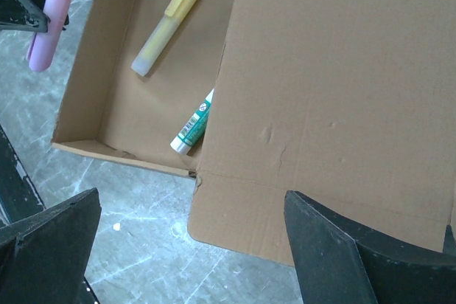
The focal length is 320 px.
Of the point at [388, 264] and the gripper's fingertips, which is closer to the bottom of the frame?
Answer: the point at [388, 264]
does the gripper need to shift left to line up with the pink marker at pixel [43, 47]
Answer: yes
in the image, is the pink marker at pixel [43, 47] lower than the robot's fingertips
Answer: no
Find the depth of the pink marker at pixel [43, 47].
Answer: about 28.1 cm
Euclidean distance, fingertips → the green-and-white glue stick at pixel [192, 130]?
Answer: about 17.7 cm
